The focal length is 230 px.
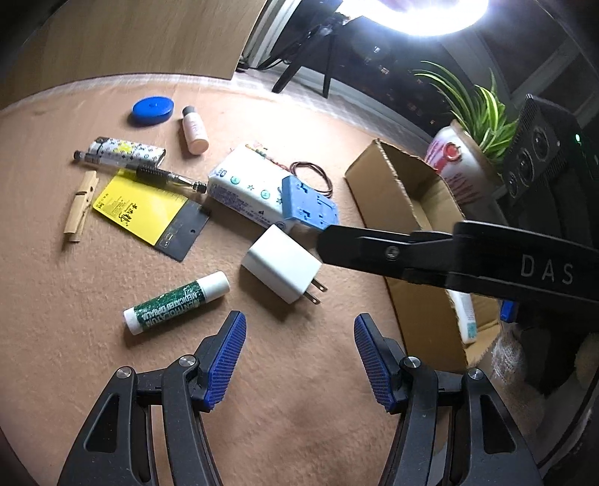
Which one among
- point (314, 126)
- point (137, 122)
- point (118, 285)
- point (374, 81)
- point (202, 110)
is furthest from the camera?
point (374, 81)

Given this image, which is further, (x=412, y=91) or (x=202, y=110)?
(x=412, y=91)

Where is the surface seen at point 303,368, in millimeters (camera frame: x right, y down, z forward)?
(2, 80, 149)

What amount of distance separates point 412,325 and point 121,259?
0.246 m

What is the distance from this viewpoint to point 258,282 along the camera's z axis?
16.4 cm

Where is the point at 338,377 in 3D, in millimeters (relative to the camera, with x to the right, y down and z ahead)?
(29, 93, 158)

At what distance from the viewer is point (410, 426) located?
0.045 meters

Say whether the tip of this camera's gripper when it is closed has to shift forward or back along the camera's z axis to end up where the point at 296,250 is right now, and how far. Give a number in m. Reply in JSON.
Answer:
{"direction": "forward", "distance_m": 0.033}

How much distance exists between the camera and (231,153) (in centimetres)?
17.0

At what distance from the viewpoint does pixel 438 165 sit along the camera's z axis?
1.112 ft

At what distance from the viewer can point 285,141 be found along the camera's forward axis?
256 millimetres

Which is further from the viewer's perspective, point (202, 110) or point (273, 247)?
point (202, 110)

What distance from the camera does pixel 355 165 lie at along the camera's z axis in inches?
10.02

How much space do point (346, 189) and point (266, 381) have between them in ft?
0.727

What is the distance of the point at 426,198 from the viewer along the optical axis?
1.087 feet

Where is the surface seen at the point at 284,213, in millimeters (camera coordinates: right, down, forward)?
(-12, -30, 167)

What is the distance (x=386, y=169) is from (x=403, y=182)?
12.6cm

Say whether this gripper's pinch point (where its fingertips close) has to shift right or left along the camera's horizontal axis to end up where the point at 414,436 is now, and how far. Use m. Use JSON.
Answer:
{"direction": "right", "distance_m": 0.030}

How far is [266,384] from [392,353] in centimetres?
9.0

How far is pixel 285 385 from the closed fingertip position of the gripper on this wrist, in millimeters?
55

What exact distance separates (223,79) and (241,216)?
284 millimetres

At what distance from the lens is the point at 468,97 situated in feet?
0.812

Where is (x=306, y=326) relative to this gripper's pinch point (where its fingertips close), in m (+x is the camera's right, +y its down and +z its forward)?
(0.004, 0.019, 0.035)

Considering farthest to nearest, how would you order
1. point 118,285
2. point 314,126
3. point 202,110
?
point 314,126 → point 202,110 → point 118,285

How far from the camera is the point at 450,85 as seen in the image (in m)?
0.262

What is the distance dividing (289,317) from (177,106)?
266 millimetres

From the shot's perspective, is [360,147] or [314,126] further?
[360,147]
